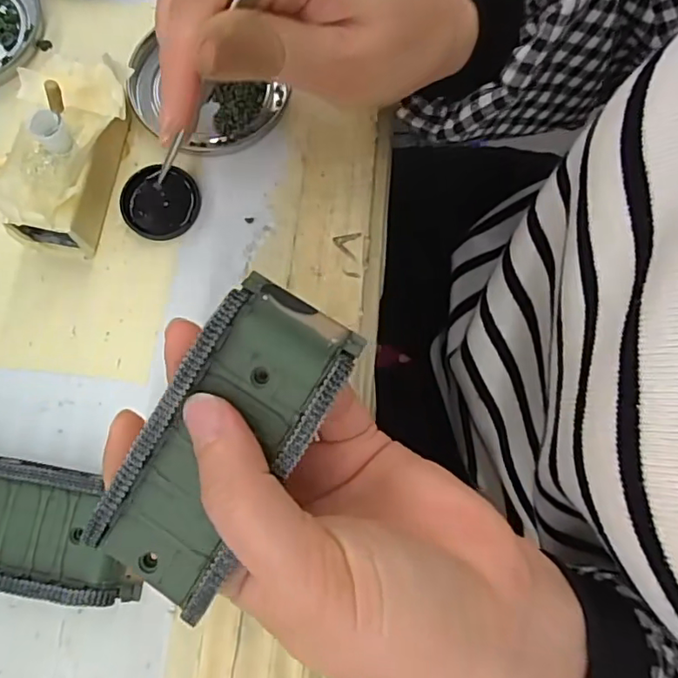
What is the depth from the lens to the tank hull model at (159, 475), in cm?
16.6
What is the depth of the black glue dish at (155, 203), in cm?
25.8
